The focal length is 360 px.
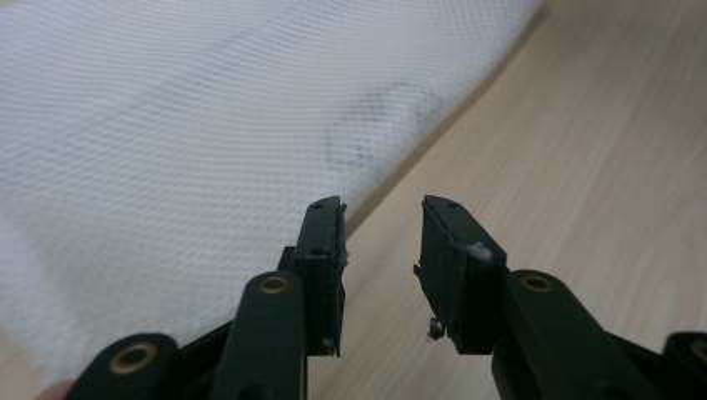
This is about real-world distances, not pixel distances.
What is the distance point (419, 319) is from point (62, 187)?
0.157 metres

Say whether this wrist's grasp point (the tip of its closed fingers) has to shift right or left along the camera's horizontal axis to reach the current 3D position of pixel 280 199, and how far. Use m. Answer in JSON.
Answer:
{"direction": "left", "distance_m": 0.041}

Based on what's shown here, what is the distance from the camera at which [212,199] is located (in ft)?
0.504

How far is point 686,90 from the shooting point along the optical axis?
19.8 cm

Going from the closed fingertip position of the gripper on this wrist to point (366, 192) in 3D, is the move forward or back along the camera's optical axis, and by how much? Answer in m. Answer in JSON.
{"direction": "forward", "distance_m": 0.046}

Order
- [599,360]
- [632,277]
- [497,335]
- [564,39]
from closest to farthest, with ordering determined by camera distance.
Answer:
[599,360] < [497,335] < [632,277] < [564,39]

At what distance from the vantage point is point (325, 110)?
17.5 centimetres

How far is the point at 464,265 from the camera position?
0.072m

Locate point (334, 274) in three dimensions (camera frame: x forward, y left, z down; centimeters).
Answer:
(7.7, 0.4, 1.6)

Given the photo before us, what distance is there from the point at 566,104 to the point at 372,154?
0.364 ft

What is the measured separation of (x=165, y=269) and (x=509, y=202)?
148 mm

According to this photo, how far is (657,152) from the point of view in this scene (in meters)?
0.180

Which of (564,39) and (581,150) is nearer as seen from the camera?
(581,150)

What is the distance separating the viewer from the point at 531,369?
0.060 metres

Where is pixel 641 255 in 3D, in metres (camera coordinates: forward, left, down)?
(0.159, -0.127, 0.025)

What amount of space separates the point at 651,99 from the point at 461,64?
0.352ft

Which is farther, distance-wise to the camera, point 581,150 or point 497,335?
point 581,150

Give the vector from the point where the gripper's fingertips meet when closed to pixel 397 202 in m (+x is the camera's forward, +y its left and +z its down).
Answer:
(0.045, -0.010, -0.006)

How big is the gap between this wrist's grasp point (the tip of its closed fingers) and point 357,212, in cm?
4.5

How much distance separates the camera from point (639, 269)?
0.515ft

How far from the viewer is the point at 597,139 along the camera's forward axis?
0.181 m

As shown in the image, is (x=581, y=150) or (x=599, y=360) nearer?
(x=599, y=360)

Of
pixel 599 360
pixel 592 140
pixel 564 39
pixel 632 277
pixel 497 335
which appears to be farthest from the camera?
pixel 564 39

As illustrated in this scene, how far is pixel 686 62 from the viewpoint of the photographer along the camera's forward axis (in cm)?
20.8

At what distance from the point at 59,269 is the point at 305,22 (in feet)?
0.529

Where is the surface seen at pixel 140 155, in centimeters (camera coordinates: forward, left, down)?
(15.9, 9.4, -2.0)

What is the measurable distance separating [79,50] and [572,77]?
0.259 metres
